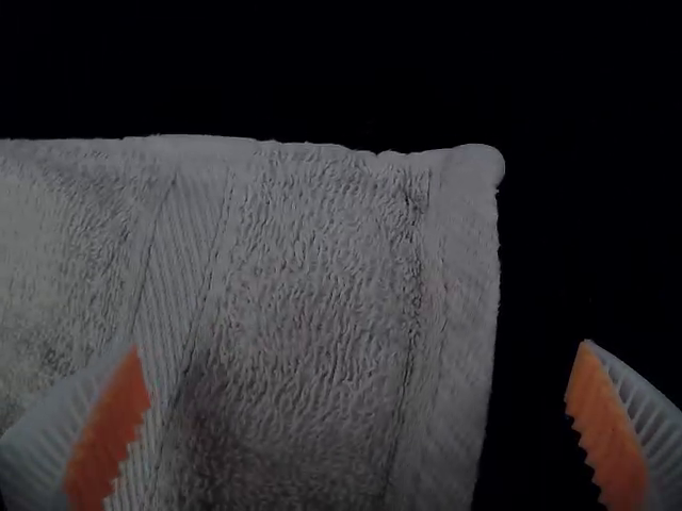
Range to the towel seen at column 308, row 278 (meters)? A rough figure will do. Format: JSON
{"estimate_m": 0.13}
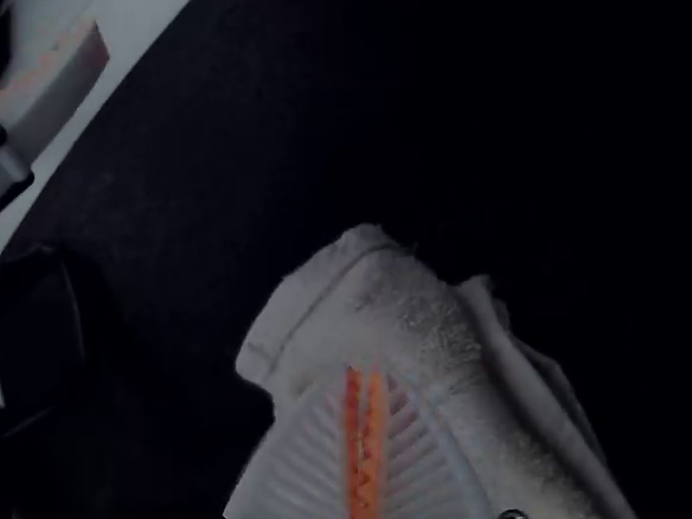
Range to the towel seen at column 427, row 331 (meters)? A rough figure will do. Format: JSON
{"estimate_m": 0.19}
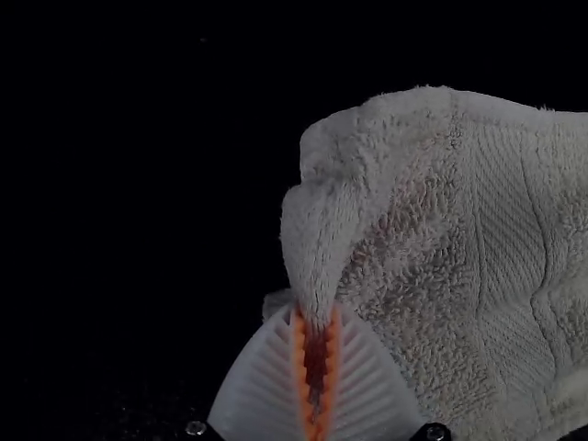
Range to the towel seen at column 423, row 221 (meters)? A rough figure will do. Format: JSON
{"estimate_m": 0.16}
